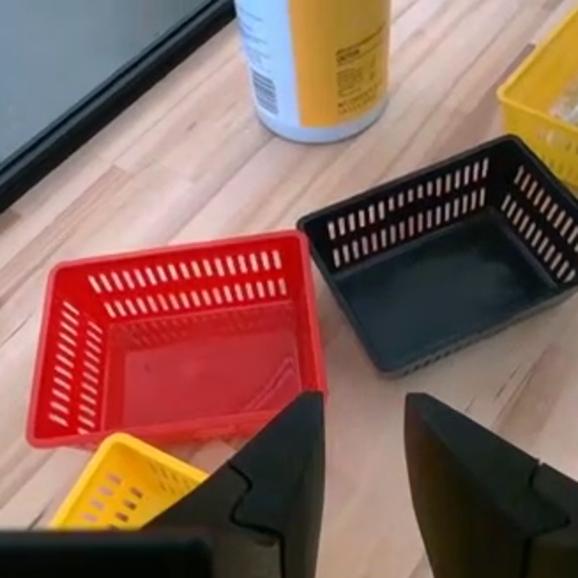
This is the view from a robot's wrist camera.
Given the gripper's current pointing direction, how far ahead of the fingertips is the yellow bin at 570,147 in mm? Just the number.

297

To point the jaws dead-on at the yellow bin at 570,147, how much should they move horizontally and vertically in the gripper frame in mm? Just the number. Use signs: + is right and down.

158, -36

